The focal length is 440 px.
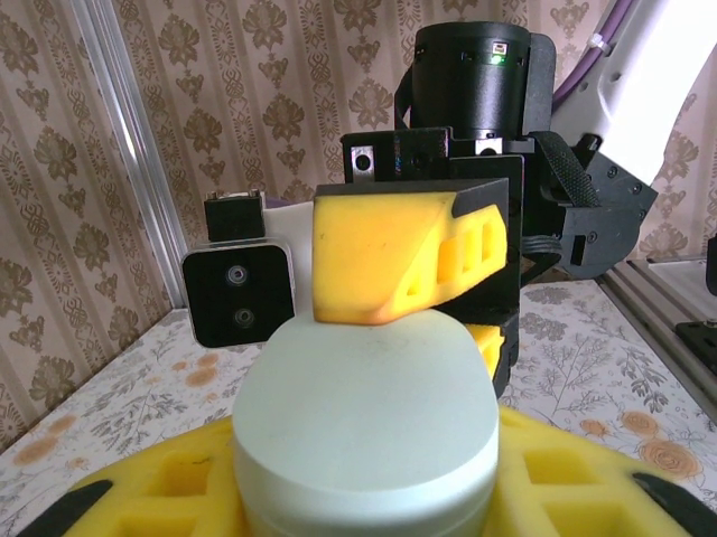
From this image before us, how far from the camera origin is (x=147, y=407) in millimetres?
511

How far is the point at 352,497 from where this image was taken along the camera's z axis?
49mm

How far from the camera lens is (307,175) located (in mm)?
715

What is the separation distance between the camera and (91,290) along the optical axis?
0.631 metres

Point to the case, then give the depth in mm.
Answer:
[364, 414], 59 mm

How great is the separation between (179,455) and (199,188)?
74.8 centimetres

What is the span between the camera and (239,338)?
176mm

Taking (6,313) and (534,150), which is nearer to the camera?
(534,150)

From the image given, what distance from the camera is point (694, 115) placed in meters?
0.597

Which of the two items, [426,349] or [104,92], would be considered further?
[104,92]

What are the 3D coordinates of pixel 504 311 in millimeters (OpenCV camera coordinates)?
(48, 14, 147)

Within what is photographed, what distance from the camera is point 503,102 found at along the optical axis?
0.671 ft

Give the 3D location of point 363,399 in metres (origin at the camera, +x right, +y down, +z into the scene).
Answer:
(0.000, 0.019, 0.062)

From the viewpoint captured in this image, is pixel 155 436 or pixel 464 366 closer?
pixel 464 366

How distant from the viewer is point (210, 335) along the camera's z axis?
0.174m

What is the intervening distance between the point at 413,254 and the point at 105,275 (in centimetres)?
69.9

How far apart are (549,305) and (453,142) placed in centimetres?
50.0

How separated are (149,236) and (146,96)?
0.233m
